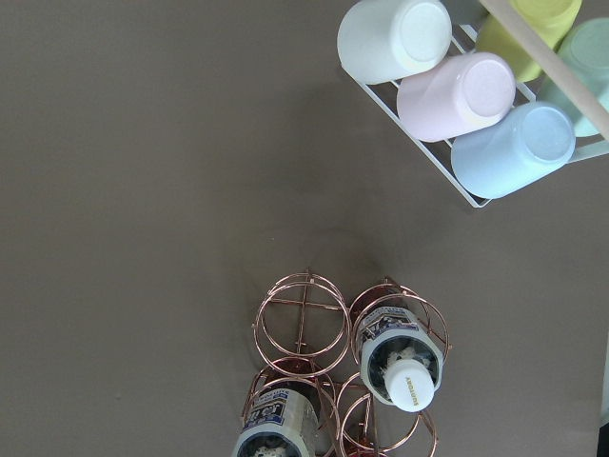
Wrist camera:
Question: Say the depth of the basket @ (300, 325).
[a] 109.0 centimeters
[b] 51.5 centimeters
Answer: b

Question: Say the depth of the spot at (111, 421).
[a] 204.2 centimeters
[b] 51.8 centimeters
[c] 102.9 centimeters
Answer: b

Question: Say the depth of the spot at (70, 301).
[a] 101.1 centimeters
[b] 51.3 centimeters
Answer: b

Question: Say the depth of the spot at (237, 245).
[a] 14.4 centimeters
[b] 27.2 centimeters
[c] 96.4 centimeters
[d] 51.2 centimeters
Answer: d

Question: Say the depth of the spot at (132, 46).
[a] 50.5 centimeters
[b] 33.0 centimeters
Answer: a

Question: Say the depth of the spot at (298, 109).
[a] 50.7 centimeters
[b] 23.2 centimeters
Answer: a

